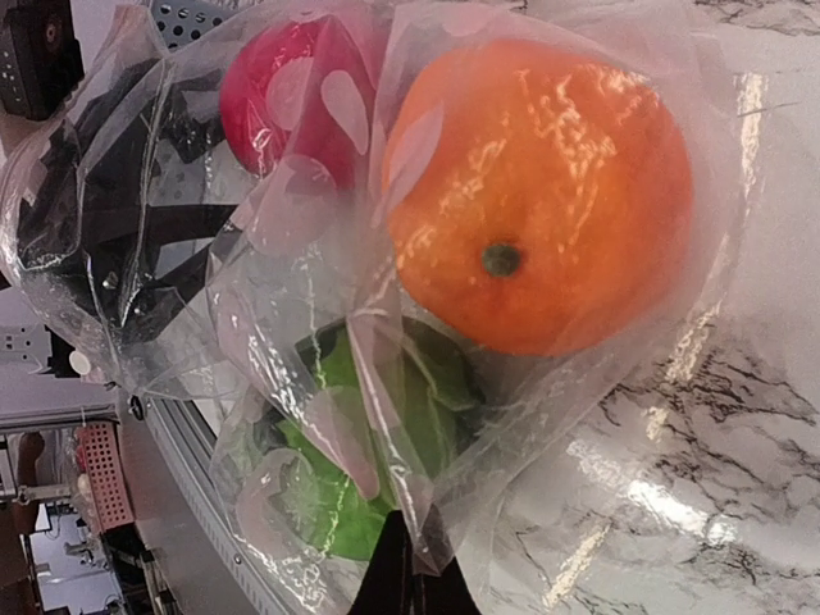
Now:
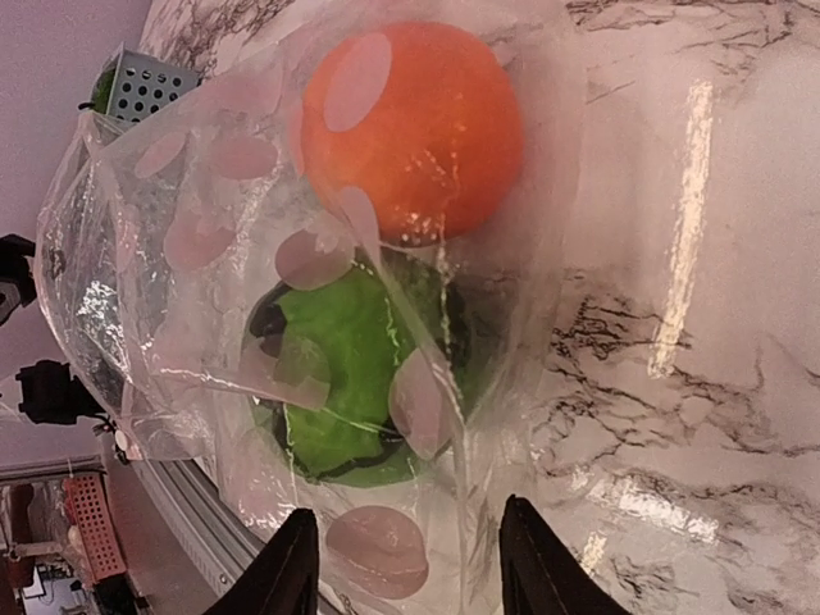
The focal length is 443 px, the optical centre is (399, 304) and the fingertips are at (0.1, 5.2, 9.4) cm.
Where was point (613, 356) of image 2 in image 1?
[730, 420]
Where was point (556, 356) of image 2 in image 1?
[667, 410]
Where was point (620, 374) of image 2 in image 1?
[734, 441]
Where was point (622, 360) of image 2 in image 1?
[739, 426]
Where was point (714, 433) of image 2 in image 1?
[814, 517]
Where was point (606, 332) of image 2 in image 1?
[729, 393]
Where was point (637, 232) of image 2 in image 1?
[783, 288]
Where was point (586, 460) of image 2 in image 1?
[676, 524]
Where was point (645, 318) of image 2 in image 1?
[774, 385]
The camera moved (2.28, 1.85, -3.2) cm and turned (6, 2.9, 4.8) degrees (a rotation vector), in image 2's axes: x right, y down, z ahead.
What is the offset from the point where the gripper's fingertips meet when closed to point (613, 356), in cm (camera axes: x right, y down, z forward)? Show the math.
In image 1: (730, 420)
Lens distortion: too large to triangulate
Depth ≈ 13.1 cm
Right of the camera ≈ 6.9 cm
Down from the camera ≈ 1.7 cm
Offset = (right, down, depth) - fingertips = (6.9, 1.7, 13.1) - (0.1, 5.2, 9.4) = (6.8, -3.5, 3.7) cm
If I closed now, would that point be between the fingertips? no
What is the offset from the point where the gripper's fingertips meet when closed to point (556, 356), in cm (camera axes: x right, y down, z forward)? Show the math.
In image 1: (667, 410)
Lens distortion: too large to triangulate
Depth ≈ 14.4 cm
Right of the camera ≈ 5.4 cm
Down from the camera ≈ 1.8 cm
Offset = (right, down, depth) - fingertips = (5.4, 1.8, 14.4) - (0.1, 5.2, 9.4) = (5.3, -3.4, 5.0) cm
If I closed now, would that point be between the fingertips? no
